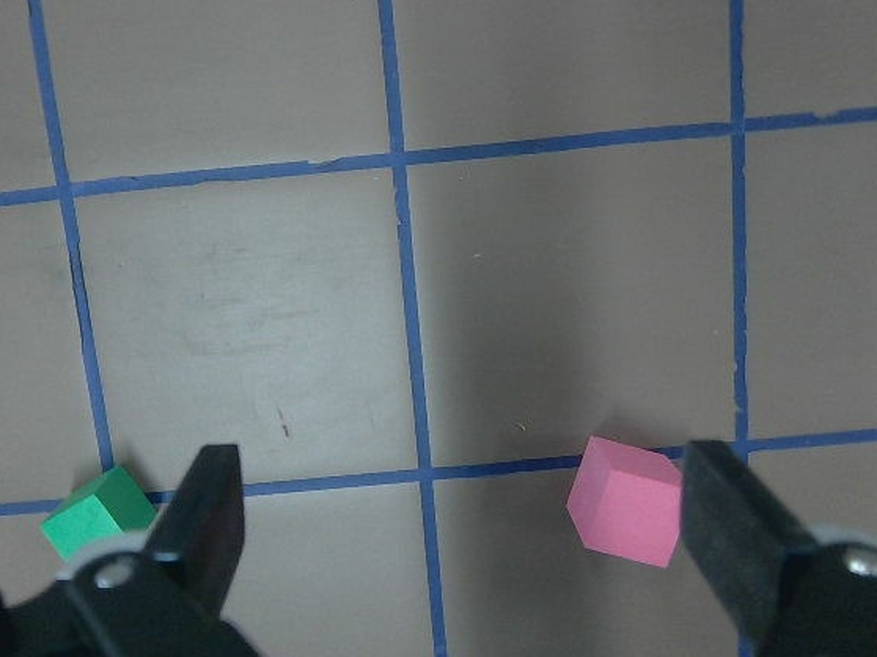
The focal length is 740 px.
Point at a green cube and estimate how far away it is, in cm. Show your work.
Location: (96, 514)
Opposite edges: (78, 487), (110, 536)
Span in pixels = √((110 - 78)² + (536 - 487)²) = 59 px
Real span ≈ 4.2 cm
Distance from the camera = focal length × real span / span in pixels = 740 × 4.2 / 59 = 52.7 cm
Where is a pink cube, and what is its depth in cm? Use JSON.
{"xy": [627, 500], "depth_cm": 49.2}
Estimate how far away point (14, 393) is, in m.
0.546
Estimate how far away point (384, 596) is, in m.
0.576
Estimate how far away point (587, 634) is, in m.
0.582
